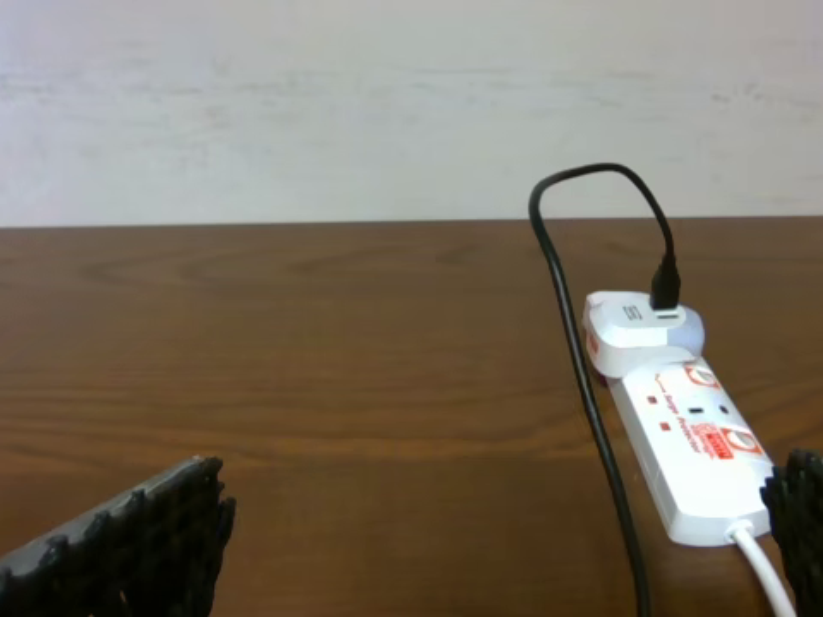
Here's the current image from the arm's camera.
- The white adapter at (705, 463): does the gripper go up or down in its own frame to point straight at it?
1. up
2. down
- 2
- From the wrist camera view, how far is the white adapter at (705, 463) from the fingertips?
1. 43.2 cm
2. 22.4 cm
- 2
